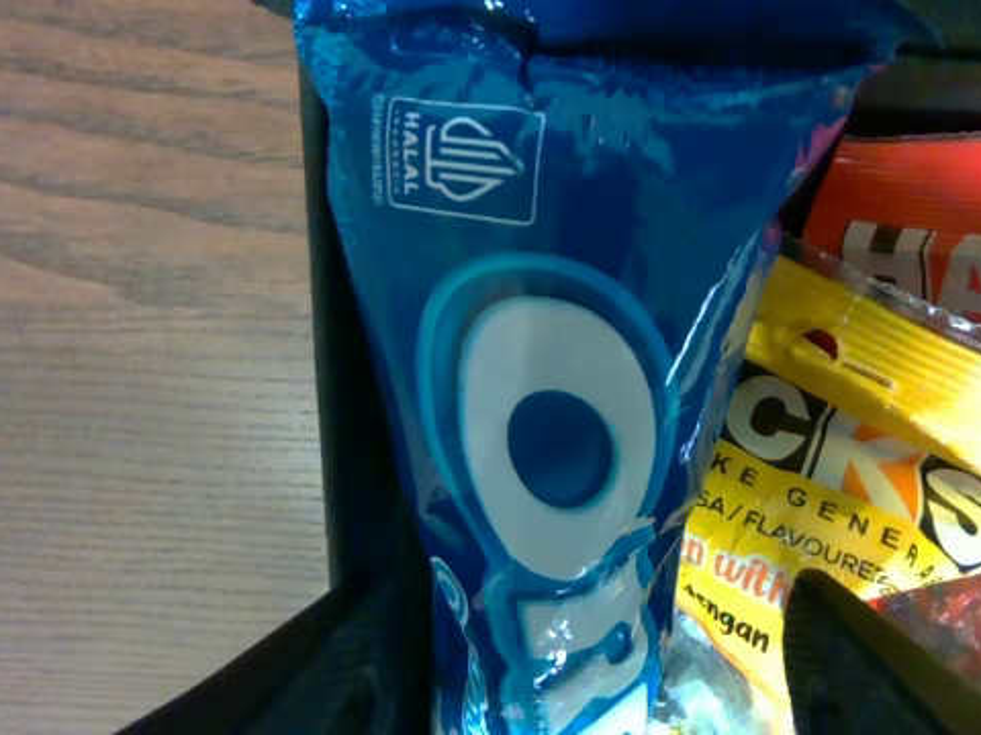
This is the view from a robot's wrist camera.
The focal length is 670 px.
### Measured horizontally, which side edge of the photo is a longer distance from the crinkled yellow packet at pixel <930, 452>: right or left?
a: right
b: left
b

### Suppose the crinkled yellow packet at pixel <930, 452> and the glossy blue packet at pixel <575, 141> trade spots. Would the crinkled yellow packet at pixel <930, 452> then be the one farther right in the image?
a: no
b: yes
a

### If the glossy blue packet at pixel <575, 141> is ranked as more distant from the camera than the crinkled yellow packet at pixel <930, 452>, is that ranking correct or wrong?
a: wrong
b: correct
a

### If the image were displayed upside down on a monitor, which of the crinkled yellow packet at pixel <930, 452> or the glossy blue packet at pixel <575, 141> would a viewer see further up the screen?
a: the crinkled yellow packet
b: the glossy blue packet
a

### Would the glossy blue packet at pixel <575, 141> need a longer hook than the crinkled yellow packet at pixel <930, 452> to pull it in to the camera?
a: no
b: yes
a

